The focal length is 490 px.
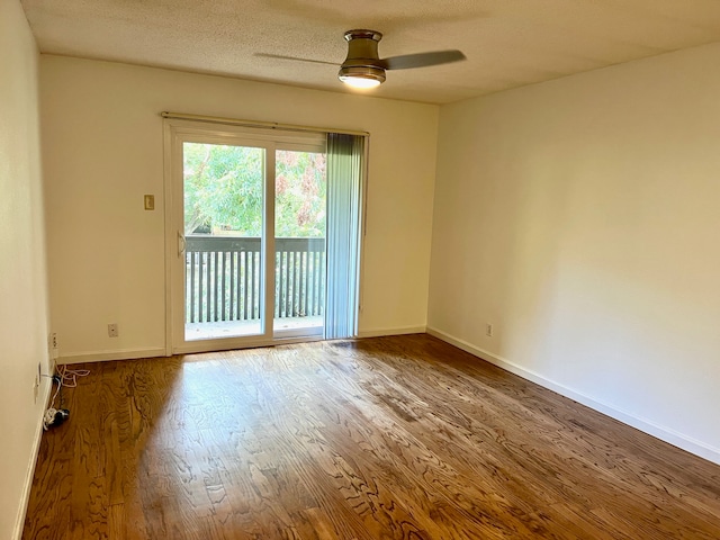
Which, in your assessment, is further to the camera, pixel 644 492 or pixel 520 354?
pixel 520 354

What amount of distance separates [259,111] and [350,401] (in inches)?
101

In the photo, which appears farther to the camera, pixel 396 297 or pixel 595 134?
pixel 396 297

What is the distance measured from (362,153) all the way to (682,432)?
333 centimetres

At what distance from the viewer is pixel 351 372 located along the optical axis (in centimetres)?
400

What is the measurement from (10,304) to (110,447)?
1088 mm

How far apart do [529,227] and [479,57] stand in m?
1.43

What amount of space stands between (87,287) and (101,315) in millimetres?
253

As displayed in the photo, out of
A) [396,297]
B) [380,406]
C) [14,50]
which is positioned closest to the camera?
[14,50]

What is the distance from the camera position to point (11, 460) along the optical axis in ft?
6.12

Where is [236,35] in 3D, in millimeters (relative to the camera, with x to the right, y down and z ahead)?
(-743, -1415, 2967)

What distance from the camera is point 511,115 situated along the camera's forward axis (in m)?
4.14

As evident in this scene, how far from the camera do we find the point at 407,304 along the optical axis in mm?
5250

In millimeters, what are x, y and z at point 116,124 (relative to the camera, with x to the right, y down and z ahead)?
(-1892, -1131, 3818)

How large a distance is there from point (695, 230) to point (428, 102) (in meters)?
2.84

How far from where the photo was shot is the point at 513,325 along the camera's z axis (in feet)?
13.7

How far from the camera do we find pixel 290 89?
436 cm

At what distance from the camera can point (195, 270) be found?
427 cm

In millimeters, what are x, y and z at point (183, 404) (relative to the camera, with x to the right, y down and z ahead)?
(-1171, 894, 3270)

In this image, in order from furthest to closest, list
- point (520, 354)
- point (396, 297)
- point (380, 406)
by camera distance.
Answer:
1. point (396, 297)
2. point (520, 354)
3. point (380, 406)

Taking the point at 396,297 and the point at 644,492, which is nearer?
the point at 644,492

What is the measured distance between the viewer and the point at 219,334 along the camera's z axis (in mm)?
4473

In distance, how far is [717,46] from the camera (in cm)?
273
